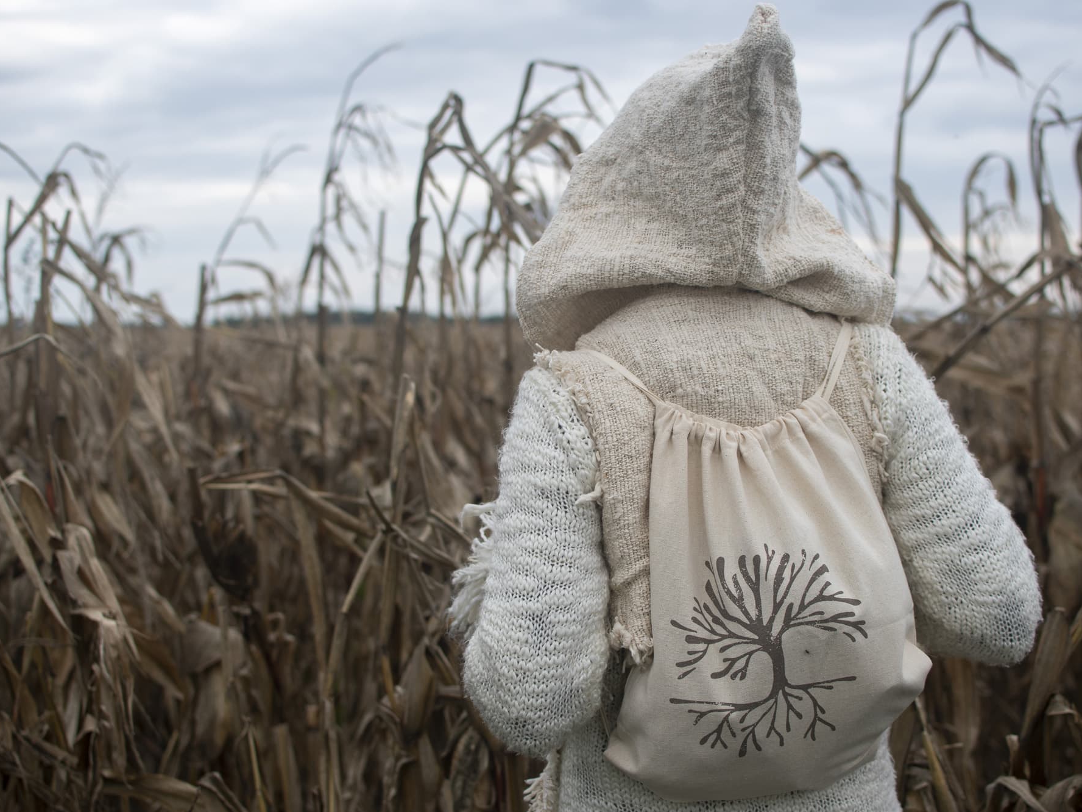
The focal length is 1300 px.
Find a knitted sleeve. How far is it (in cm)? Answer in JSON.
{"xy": [539, 578], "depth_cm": 120.8}
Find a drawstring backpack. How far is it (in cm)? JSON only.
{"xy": [767, 607], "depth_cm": 118.4}
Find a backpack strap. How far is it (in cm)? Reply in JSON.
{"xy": [836, 362], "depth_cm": 129.0}
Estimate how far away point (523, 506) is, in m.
1.230
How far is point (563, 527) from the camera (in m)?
1.221
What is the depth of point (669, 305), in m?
1.272
